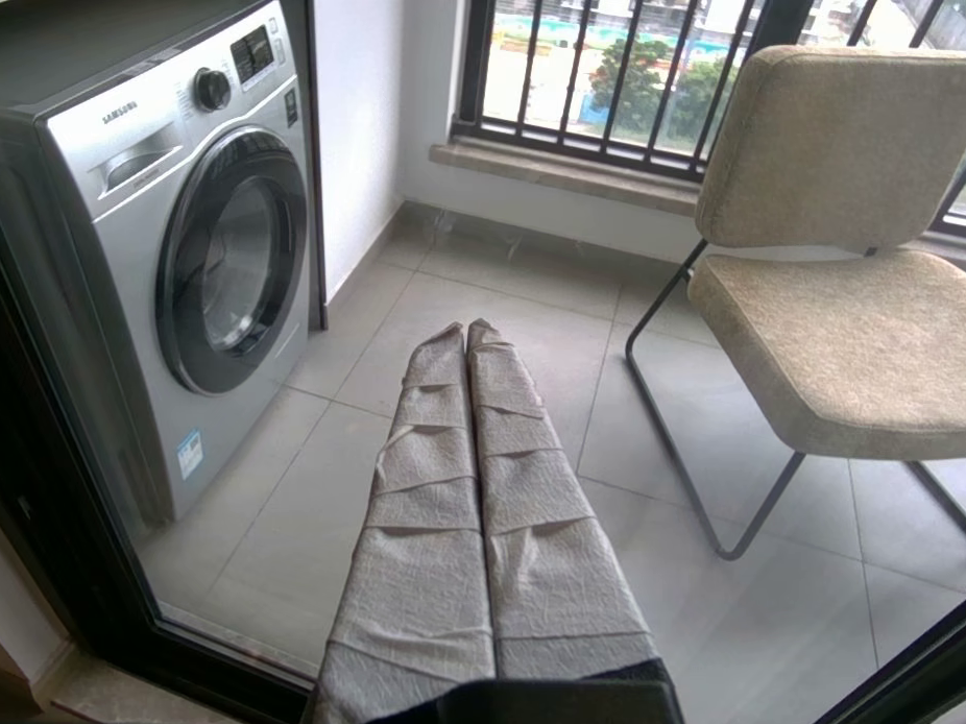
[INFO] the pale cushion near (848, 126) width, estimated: 0.51 m
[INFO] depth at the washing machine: 0.86 m
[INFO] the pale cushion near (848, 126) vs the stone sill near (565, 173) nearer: The pale cushion
